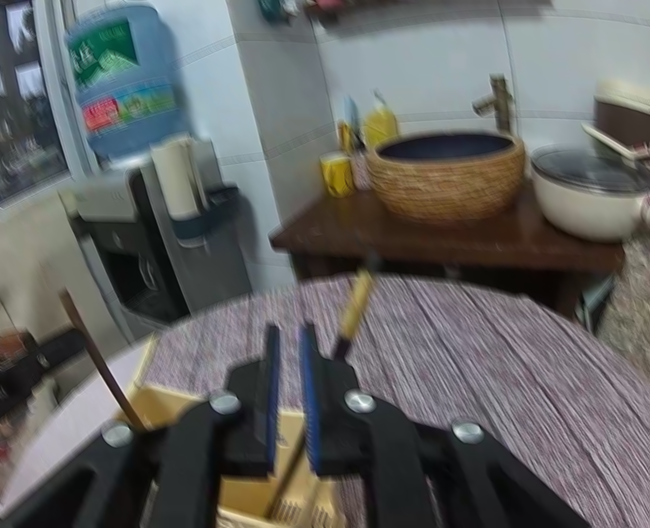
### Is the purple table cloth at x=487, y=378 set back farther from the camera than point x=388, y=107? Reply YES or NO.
NO

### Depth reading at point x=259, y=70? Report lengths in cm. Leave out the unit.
73.8

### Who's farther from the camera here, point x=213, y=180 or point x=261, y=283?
point x=261, y=283

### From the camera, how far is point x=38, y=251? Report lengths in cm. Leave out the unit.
70.6

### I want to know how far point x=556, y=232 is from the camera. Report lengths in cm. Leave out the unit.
57.5

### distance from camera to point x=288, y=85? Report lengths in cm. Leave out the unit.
84.2

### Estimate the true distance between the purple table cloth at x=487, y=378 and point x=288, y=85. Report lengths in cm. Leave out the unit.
82.3

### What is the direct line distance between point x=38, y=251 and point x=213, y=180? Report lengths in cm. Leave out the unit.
53.2

